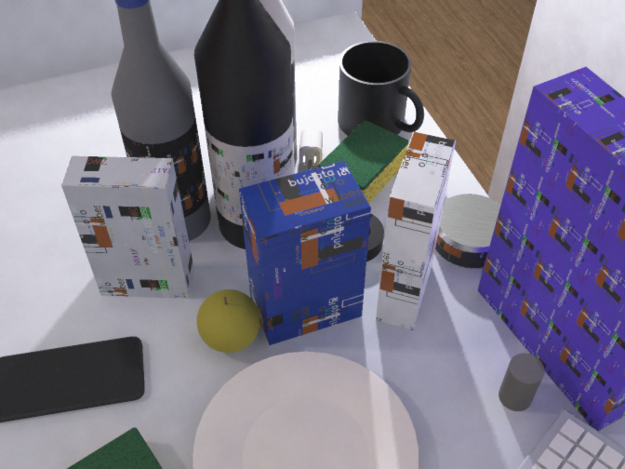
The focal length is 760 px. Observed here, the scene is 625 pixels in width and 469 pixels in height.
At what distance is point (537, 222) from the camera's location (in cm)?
66.0

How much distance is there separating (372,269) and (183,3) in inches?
18.57

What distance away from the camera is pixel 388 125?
36.76 inches

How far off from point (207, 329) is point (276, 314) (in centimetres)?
6.7

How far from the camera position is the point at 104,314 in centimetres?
78.3

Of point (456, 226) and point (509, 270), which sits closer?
point (509, 270)

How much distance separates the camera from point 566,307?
0.666 metres

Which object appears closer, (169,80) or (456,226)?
(169,80)

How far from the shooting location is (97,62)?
104.6cm

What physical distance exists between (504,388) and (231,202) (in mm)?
325

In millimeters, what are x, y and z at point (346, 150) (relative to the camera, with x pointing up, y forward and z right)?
(98, 884, 39)

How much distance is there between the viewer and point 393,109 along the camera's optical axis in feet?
3.013

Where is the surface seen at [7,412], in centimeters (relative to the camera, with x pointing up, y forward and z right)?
(-16.5, 70.2, -28.2)

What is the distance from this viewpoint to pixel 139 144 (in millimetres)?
734

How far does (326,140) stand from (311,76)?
13.0 centimetres

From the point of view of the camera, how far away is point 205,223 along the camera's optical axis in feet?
2.792

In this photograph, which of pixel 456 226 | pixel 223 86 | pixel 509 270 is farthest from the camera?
pixel 456 226
